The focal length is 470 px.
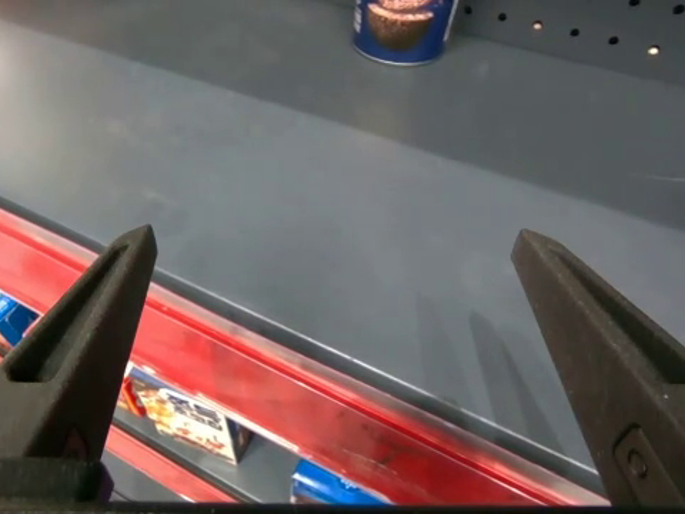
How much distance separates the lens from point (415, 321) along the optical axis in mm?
176

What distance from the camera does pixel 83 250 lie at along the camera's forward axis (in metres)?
0.189

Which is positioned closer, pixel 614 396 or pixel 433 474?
pixel 614 396

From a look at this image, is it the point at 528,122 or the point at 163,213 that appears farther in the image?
the point at 528,122

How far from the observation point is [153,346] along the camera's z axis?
0.187m

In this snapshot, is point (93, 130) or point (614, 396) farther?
point (93, 130)

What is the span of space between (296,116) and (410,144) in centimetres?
6.3

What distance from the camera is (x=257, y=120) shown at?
9.77 inches

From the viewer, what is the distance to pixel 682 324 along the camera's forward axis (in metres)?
0.185

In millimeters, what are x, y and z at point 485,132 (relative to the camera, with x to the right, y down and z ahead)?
(74, -65, 251)

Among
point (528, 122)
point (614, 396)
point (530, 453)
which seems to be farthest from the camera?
point (528, 122)

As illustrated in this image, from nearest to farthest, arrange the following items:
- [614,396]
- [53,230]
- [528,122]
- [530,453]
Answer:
[614,396], [530,453], [53,230], [528,122]

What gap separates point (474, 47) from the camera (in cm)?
30.5

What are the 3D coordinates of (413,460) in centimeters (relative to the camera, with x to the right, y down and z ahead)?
(2.3, 6.7, 15.7)

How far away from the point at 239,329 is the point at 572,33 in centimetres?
30.2

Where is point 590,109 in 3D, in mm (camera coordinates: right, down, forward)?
(136, -82, 269)

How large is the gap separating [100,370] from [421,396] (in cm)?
10.5

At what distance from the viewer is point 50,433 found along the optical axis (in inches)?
2.62

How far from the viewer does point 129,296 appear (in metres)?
0.100

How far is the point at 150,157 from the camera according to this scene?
225 mm

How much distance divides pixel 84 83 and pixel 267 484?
409 millimetres

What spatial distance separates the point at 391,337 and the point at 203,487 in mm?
416

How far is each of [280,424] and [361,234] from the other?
84mm
